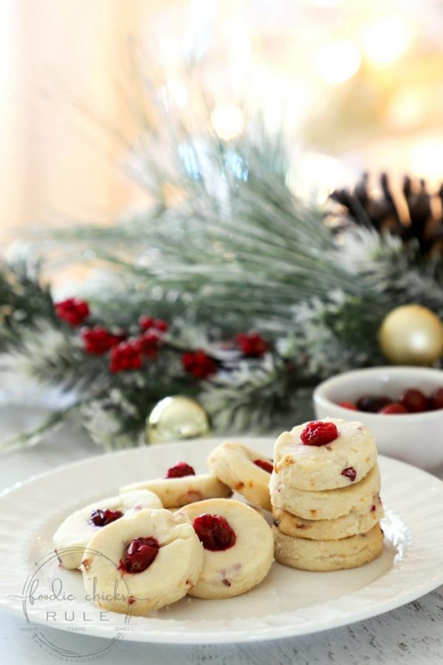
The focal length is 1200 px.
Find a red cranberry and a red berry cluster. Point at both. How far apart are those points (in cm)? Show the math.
Red cranberry: at (214, 532), depth ~ 49.7 cm
Red berry cluster: at (145, 342), depth ~ 74.3 cm
Offset in the image plane ~ 8.8 cm
Depth offset = 74.3 - 49.7 = 24.6 cm
Straight-line distance = sqrt(offset in the image plane**2 + depth offset**2) = sqrt(8.8**2 + 24.6**2) = 26.1 cm
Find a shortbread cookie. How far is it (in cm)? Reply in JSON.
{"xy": [142, 562], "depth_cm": 47.8}
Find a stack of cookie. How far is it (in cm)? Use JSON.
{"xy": [325, 496], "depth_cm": 50.1}
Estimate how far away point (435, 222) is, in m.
0.791
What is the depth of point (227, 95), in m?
0.850
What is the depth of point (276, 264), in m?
0.761
